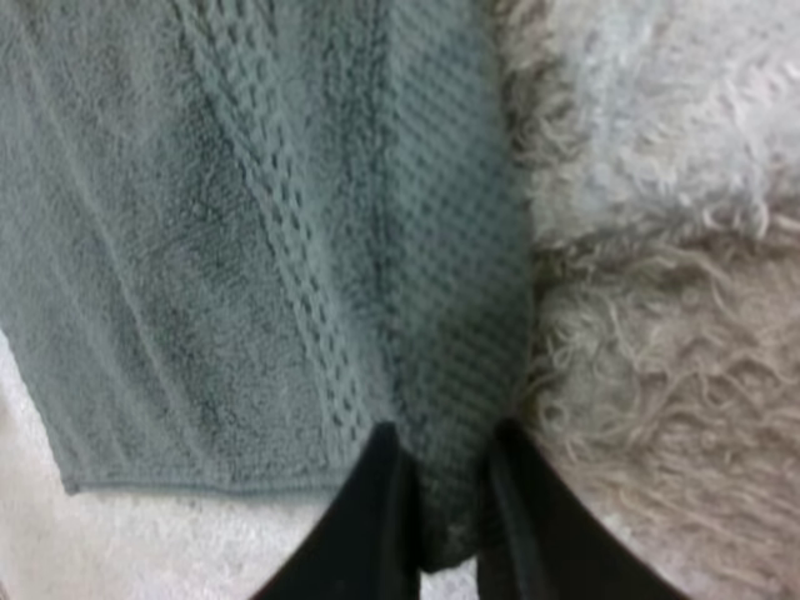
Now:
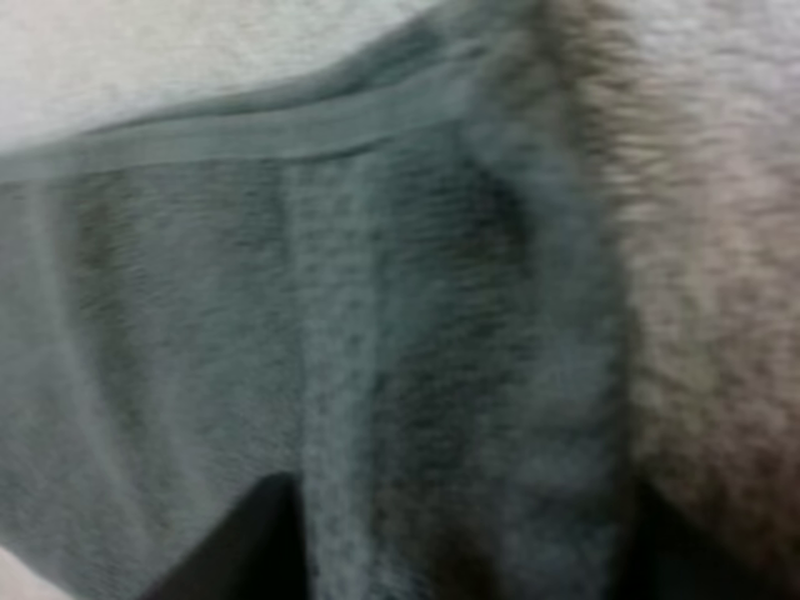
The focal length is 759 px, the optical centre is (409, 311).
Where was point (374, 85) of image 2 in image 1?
out of view
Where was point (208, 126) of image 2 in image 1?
out of view
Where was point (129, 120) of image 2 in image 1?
out of view
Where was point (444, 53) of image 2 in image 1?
out of view
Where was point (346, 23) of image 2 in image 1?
out of view
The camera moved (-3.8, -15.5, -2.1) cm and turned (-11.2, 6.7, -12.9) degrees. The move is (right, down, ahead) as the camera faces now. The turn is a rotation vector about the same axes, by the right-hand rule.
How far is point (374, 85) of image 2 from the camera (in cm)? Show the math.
Same point in image 1: out of view, so can't triangulate
Depth by eye ≈ 12.2 cm
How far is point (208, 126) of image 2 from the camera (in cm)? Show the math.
Same point in image 1: out of view, so can't triangulate
Depth by eye ≈ 15.4 cm
